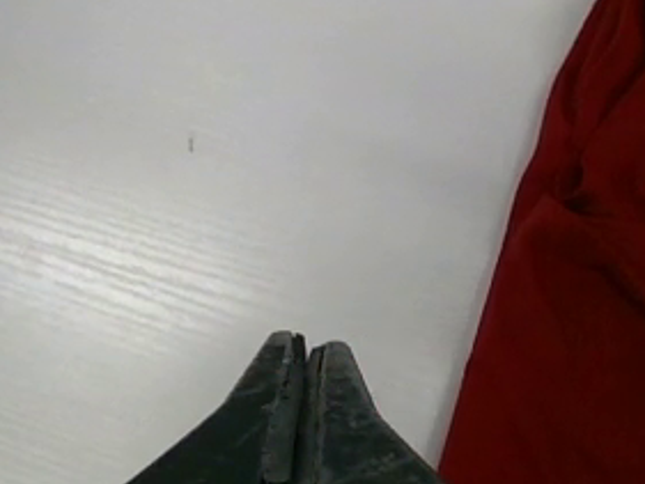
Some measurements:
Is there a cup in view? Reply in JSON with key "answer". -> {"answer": "no"}
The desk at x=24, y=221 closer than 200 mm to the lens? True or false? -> false
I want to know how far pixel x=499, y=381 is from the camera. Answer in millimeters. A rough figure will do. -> 399 mm
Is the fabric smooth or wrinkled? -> The fabric is wrinkled, with folds toward its upper part.
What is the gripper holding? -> The gripper isn't holding anything.
